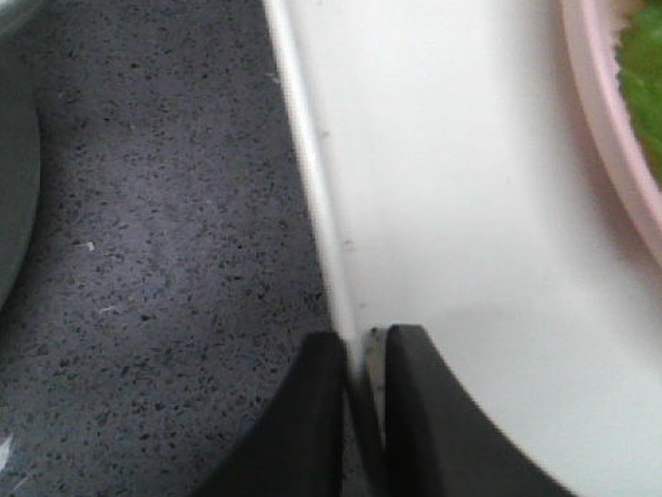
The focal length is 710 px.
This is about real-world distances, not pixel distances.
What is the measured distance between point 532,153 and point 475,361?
4.1 centimetres

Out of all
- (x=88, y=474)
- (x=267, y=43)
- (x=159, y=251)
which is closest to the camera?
(x=88, y=474)

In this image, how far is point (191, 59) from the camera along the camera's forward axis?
1.036 feet

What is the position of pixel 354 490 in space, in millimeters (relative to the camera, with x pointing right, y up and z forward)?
(9, -86, 259)

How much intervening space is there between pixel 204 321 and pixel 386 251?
157 millimetres

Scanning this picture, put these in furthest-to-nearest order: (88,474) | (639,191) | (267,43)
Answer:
(267,43) → (88,474) → (639,191)

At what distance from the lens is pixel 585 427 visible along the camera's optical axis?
134mm

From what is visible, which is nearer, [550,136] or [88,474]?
[550,136]

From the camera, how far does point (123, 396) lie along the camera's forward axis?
0.264 m

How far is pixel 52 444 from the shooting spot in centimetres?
25.6

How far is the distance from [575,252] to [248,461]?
0.267ft

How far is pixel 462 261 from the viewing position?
132mm

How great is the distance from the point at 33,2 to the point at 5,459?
15.6 cm

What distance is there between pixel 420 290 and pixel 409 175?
0.072 feet

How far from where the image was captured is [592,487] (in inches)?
5.36

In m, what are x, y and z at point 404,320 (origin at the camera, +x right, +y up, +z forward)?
(0.014, -0.013, 0.132)

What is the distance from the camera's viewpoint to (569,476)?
13.6 cm

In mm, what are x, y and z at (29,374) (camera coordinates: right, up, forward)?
(-108, -45, 262)

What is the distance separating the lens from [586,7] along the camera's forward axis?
0.401 feet

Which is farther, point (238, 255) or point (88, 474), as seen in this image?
point (238, 255)

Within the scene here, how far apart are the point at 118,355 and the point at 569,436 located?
7.15 inches

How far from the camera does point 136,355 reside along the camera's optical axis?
26.9 centimetres

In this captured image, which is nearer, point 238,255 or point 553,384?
point 553,384
